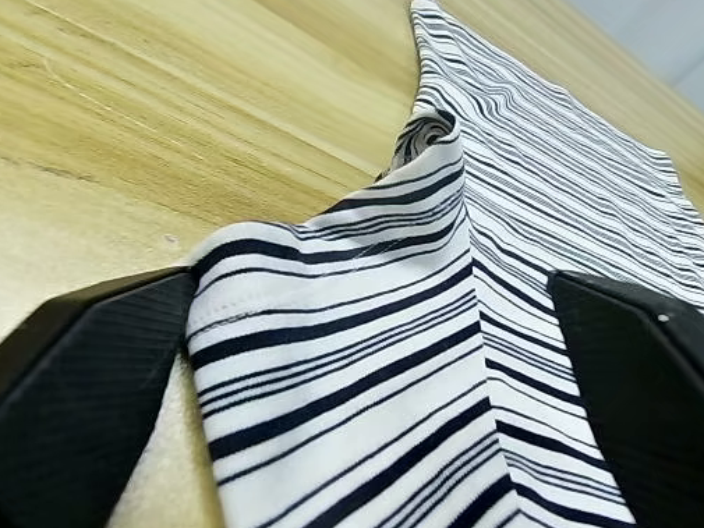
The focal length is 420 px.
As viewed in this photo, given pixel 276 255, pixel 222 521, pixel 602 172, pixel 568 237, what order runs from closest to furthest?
1. pixel 222 521
2. pixel 276 255
3. pixel 568 237
4. pixel 602 172

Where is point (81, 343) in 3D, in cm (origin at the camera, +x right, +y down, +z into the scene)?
(-3.9, 1.1, 6.4)

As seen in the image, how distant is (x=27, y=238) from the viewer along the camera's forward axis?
0.09 m

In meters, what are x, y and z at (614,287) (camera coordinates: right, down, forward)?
(0.048, 0.004, 0.074)

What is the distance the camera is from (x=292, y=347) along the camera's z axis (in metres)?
0.10

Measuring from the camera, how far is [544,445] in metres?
0.12

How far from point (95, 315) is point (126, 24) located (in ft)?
0.40

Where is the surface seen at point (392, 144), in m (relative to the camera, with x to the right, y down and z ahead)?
(0.018, -0.052, 0.181)

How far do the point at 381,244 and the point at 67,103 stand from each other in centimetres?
9.3

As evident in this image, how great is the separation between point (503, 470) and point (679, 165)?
0.46 meters

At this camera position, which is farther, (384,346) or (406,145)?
(406,145)

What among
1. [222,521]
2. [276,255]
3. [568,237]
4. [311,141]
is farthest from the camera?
[568,237]

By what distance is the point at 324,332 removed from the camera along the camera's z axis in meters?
0.11

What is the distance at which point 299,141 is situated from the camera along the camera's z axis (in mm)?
152

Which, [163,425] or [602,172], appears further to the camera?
[602,172]

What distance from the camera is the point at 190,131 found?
132 mm

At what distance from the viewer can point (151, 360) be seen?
0.08 metres

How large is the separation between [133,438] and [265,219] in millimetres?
68

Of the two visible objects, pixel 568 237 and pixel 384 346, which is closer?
pixel 384 346

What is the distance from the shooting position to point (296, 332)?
10.5cm

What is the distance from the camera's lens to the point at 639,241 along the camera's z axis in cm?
25.4

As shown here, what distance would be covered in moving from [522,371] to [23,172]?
0.478ft

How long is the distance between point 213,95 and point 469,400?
0.13 metres
